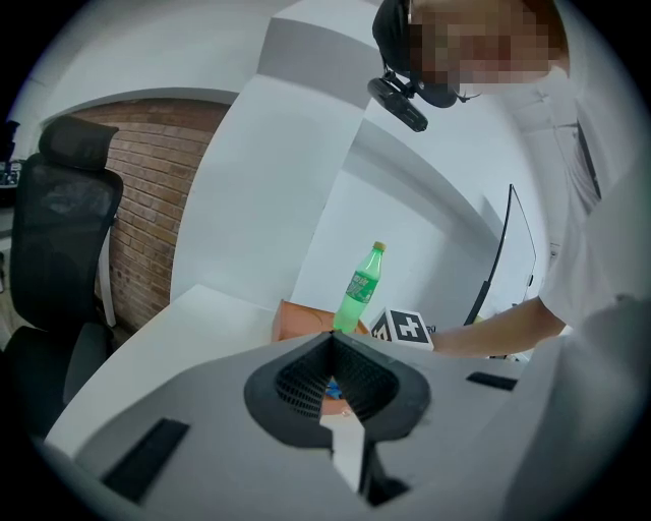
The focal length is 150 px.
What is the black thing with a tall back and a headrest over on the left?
An office chair
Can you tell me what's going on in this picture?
A gripper's camera looks out over a white table holding a few objects, with a person in a white shirt leaning in from the right and an office chair on the left.
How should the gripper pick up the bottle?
Grip it gently around the middle and keep it upright so the plastic isn't crushed.
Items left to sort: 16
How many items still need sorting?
16 items
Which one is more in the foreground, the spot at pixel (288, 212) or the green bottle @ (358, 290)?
The green bottle @ (358, 290) is nearer the lens.
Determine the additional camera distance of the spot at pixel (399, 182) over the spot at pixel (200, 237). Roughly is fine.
Around 27 centimeters deeper.
